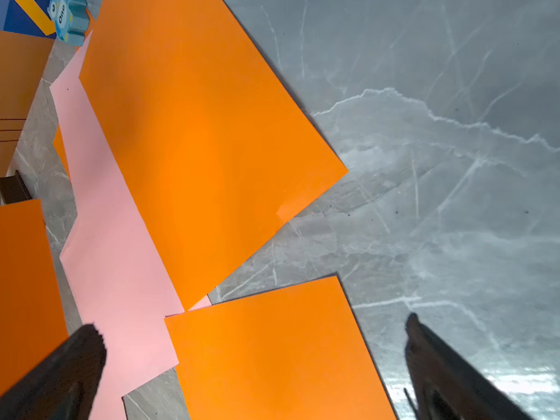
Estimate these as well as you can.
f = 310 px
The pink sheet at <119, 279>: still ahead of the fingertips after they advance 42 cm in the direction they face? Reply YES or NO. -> NO
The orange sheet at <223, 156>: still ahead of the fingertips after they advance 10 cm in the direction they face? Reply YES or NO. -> YES
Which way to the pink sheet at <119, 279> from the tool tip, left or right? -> Left.
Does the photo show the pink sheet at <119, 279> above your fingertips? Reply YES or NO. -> YES.
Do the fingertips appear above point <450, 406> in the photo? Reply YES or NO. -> YES.
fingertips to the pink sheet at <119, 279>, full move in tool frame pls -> Left: 16.6 cm / down: 19.9 cm / forward: 21.7 cm.
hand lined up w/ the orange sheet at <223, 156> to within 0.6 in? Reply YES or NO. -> NO
